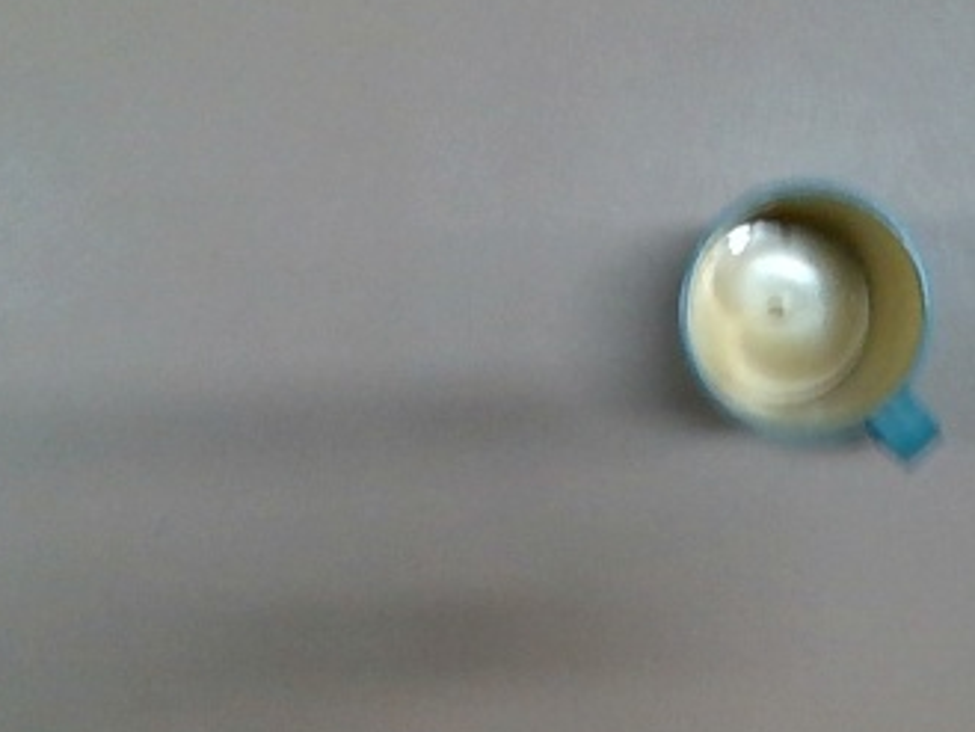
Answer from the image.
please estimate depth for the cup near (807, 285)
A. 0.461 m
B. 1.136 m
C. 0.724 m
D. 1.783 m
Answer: A
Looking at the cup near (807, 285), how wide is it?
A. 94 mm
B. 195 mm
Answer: A
